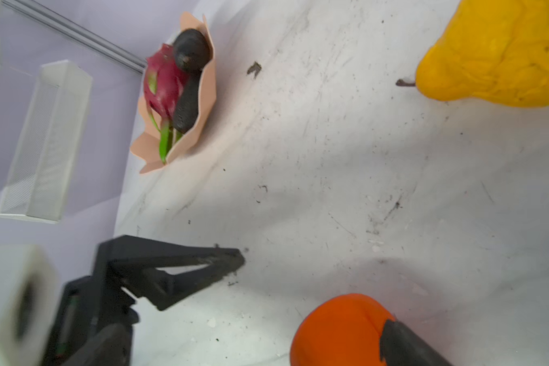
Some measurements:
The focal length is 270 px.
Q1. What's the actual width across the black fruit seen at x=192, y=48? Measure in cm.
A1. approx. 4.9 cm

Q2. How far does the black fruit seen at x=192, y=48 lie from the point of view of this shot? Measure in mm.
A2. approx. 373 mm

